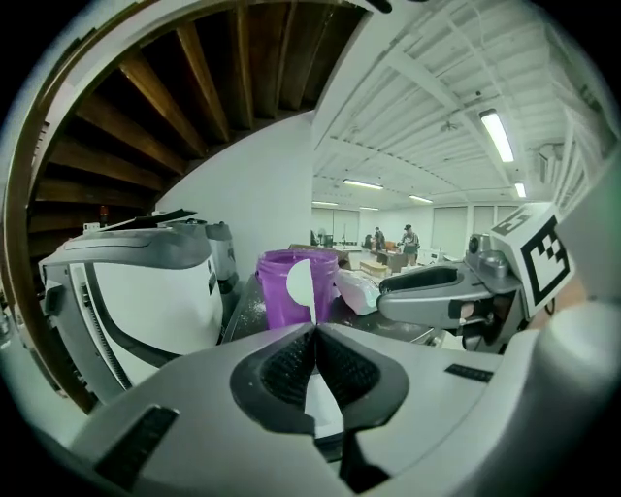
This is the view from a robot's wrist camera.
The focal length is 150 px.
Quick one: depth of the spot at 379,240?

About 14.8 feet.

Quick one: depth of the spot at 262,176?

About 4.7 feet.

Quick one: depth of the spot at 355,335?

About 0.3 feet.

Quick one: depth of the spot at 360,234?

About 17.0 feet.

